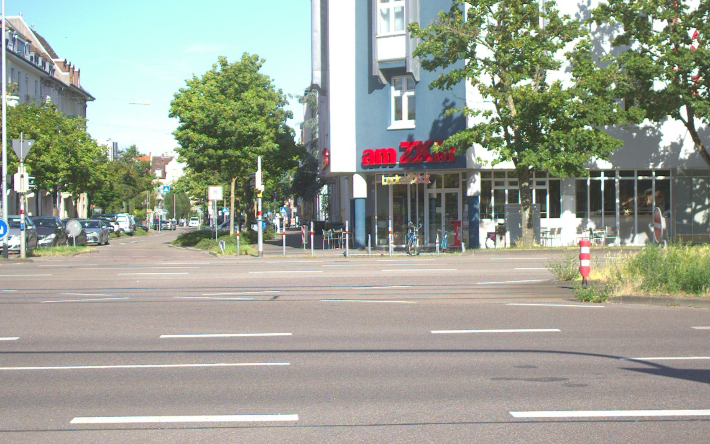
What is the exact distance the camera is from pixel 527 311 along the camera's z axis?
739 inches

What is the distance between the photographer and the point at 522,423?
9684 millimetres

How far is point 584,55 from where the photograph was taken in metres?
44.2

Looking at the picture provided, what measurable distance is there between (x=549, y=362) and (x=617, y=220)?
4315cm

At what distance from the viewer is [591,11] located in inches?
2131

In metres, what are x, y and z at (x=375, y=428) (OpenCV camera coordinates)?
(0.14, 1.36, 9.53)

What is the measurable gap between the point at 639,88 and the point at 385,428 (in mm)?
42599

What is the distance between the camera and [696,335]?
1556cm

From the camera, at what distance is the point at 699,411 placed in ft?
33.4

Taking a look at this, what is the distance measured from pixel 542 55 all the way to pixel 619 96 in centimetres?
642

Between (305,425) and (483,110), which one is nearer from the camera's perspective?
(305,425)

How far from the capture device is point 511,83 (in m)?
45.5

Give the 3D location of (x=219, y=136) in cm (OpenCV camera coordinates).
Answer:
(-650, -408, 6873)

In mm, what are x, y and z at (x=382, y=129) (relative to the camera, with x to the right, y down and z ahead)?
(1061, -3586, 55688)

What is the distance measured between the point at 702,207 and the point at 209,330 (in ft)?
136

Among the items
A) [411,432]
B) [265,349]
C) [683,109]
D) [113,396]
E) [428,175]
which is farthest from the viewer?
[428,175]

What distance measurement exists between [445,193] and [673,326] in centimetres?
4457

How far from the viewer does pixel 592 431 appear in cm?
932

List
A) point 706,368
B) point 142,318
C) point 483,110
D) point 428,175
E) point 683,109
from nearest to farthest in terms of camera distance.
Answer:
point 706,368, point 142,318, point 483,110, point 683,109, point 428,175

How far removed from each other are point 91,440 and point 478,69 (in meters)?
37.1

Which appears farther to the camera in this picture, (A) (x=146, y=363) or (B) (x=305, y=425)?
(A) (x=146, y=363)

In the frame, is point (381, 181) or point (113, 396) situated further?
point (381, 181)

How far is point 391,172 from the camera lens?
57758 millimetres
